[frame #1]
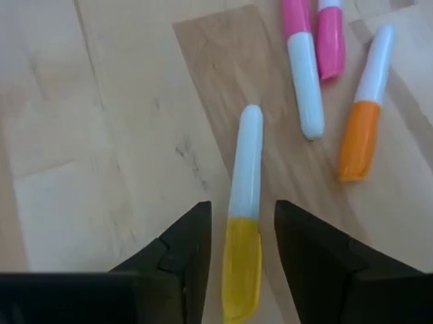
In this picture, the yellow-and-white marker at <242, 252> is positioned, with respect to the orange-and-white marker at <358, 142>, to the left.
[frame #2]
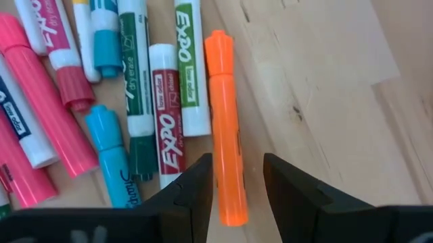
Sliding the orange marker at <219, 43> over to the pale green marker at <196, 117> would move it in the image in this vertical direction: down.
